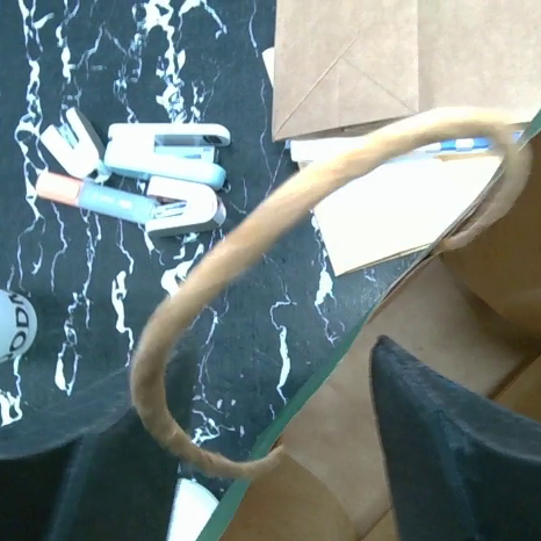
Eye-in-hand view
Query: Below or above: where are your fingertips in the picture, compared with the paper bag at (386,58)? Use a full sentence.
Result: The fingertips appear below the paper bag at (386,58) in the picture.
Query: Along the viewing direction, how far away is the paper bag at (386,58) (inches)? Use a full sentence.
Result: The image puts the paper bag at (386,58) at a depth of 14.4 inches.
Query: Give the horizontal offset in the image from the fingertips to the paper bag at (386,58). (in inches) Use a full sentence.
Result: Measured left/right from the fingertips, the paper bag at (386,58) sits 2.9 inches right.
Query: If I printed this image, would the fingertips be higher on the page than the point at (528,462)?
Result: Yes.
